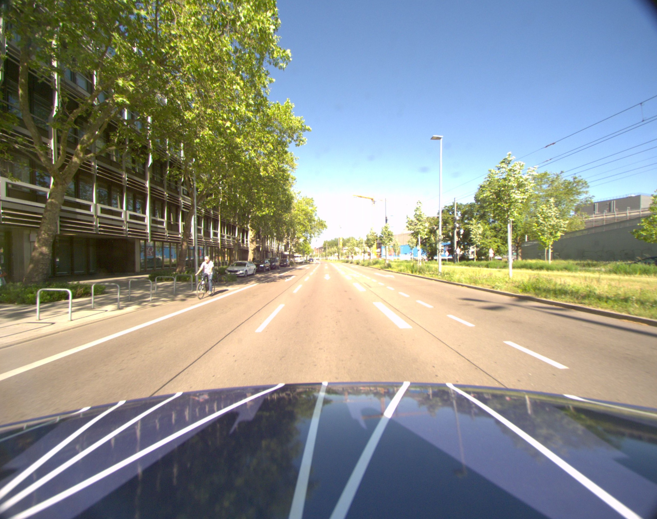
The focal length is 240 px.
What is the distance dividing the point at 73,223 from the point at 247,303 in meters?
14.3

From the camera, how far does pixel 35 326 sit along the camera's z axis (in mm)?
6298

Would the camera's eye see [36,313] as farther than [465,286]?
No

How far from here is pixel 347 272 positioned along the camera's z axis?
25.2m

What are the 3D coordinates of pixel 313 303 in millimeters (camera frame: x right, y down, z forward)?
(-529, 1602, 8753)

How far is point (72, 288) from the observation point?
10.1 metres

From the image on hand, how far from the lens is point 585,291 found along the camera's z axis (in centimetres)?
856

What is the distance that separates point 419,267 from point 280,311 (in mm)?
14235

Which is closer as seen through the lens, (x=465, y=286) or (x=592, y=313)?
(x=592, y=313)

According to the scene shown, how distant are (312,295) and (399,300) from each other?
12.4 ft

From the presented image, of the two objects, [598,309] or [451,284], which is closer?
[598,309]

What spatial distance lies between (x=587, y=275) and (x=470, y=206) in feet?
138

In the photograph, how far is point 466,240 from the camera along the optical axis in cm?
6313

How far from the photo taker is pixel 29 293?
28.5 ft

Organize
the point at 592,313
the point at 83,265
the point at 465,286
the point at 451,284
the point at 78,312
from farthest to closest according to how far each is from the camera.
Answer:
the point at 83,265 → the point at 451,284 → the point at 465,286 → the point at 78,312 → the point at 592,313

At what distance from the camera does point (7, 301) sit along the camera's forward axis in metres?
8.26

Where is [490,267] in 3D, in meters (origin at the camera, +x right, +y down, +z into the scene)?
(16.37, 0.84, 24.74)

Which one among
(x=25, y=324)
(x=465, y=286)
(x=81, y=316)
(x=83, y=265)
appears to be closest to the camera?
(x=25, y=324)

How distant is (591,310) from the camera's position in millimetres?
6227

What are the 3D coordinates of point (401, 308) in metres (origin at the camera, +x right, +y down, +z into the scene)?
(2.31, 1.56, 7.68)

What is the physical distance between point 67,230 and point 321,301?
1701 cm

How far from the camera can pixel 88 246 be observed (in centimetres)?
2003

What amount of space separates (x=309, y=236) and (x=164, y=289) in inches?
1887
